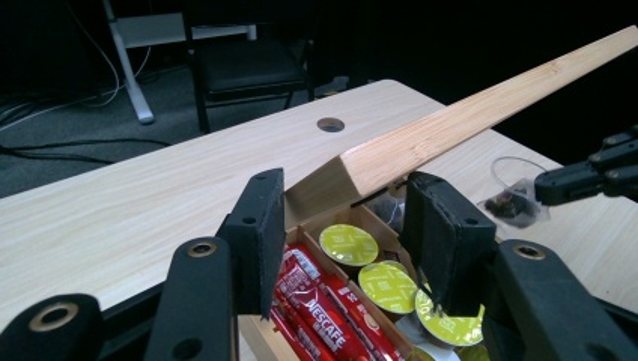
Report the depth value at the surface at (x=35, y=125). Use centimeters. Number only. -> 161.4
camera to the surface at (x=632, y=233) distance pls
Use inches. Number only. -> 16.9
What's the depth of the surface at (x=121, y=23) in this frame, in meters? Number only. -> 1.848
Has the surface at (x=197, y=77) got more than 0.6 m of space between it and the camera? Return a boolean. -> true
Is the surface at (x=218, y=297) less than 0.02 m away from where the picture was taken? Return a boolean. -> false
